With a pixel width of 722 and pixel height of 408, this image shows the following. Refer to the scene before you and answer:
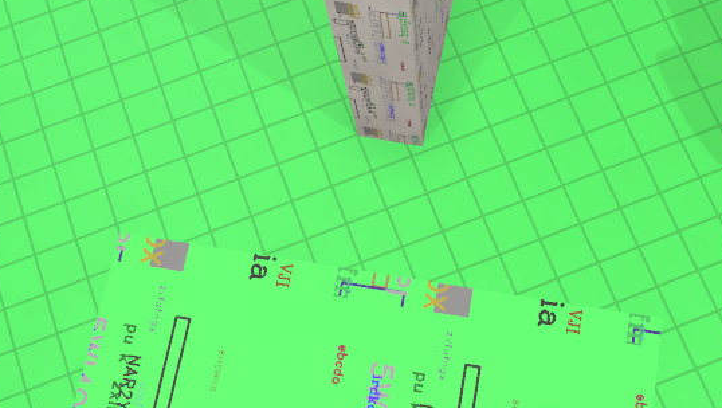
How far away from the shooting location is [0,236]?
2.674 feet

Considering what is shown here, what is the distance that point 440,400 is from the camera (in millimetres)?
739

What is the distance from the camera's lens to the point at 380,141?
2.662 ft

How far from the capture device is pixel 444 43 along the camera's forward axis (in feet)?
2.737

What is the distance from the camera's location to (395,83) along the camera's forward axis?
2.311 feet
